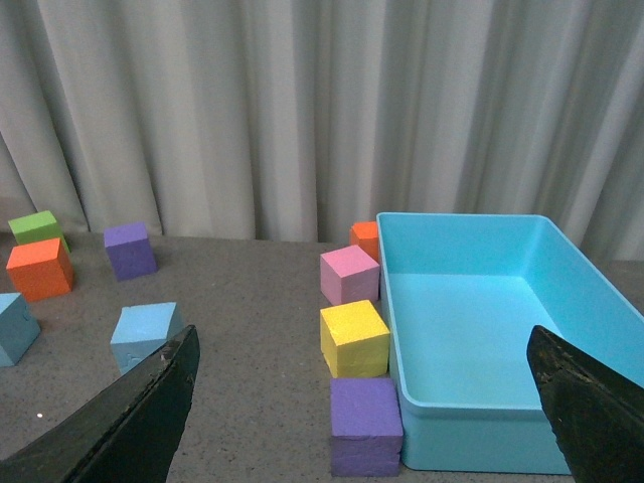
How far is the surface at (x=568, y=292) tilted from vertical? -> 3°.
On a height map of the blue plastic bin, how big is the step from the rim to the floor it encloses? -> 0.095 m.
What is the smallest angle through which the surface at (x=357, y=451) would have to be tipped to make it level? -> 90°.
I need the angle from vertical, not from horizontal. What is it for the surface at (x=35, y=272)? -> 1°.
